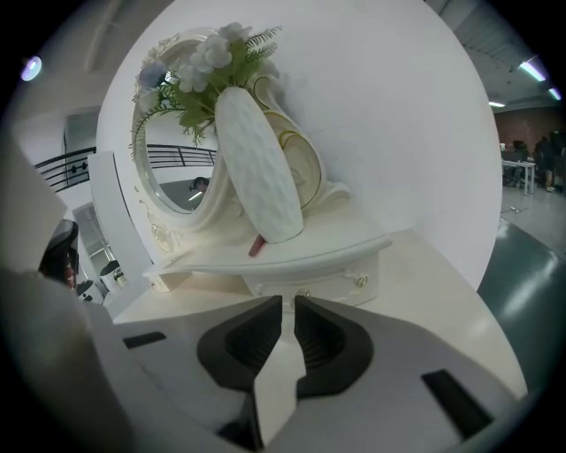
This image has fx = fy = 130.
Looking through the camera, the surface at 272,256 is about 5.6 inches away.
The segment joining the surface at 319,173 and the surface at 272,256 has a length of 6.3 inches.
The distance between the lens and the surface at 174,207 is 14.4 inches.
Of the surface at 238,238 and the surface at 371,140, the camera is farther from the surface at 238,238.
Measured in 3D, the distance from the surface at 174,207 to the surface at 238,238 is 11.2 inches.
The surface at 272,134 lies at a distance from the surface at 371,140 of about 7.1 inches.
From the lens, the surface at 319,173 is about 8.4 inches away.
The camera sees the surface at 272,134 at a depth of 5.4 inches.
